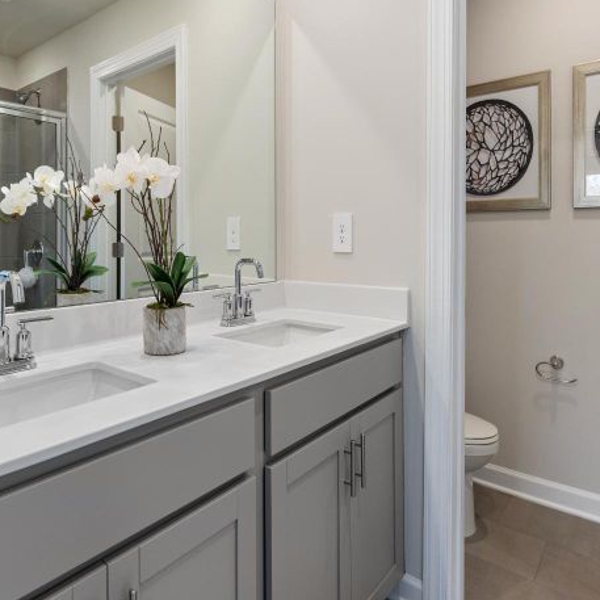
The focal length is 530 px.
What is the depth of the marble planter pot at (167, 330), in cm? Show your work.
Edges: (165, 307), (165, 356)
Physical size ≈ 11.9 cm
Apparent size = 356 − 307 = 49 px
Distance from the camera = focal length × physical size / apparent size = 530 × 11.9 / 49 = 128.7 cm
